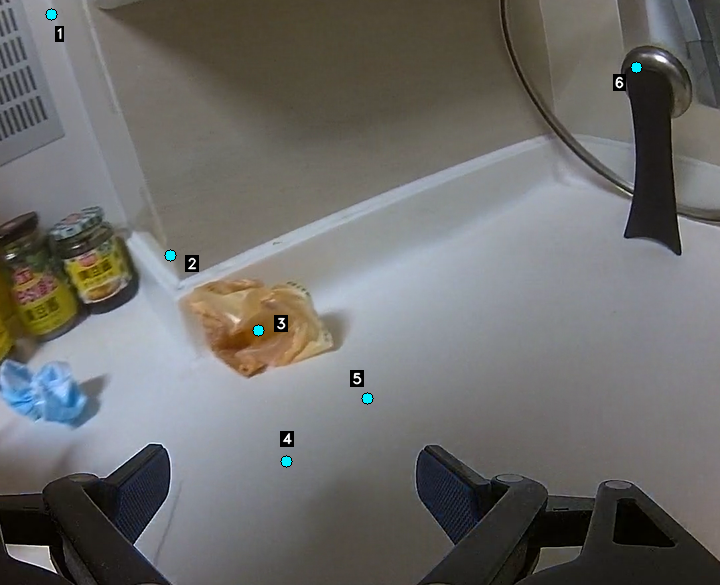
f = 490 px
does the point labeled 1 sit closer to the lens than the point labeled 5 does no
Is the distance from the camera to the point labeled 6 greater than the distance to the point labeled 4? yes
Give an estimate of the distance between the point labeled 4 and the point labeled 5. About 6.4 centimeters, straight-line.
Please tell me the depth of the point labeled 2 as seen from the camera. Roughly 33.8 centimeters.
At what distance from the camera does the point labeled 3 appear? Depth: 32.2 centimeters.
